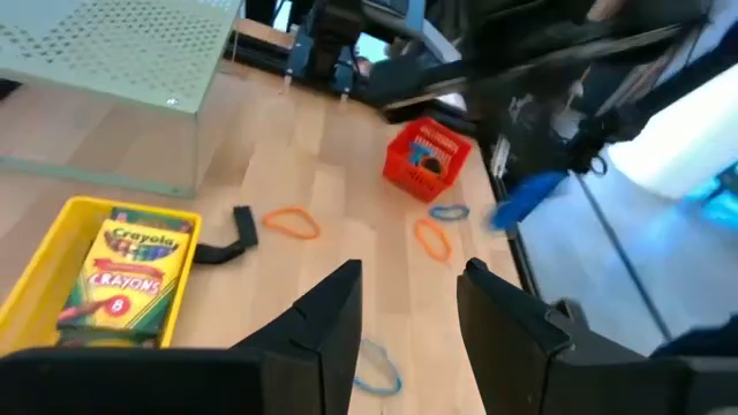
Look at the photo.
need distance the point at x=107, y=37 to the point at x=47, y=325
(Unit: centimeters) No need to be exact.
27
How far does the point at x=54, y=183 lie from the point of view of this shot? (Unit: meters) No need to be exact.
0.38
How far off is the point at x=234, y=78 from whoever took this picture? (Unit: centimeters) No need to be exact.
61
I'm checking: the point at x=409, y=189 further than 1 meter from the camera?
No.
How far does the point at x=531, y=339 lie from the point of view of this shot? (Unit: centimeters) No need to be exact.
6
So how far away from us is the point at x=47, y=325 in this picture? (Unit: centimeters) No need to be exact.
30
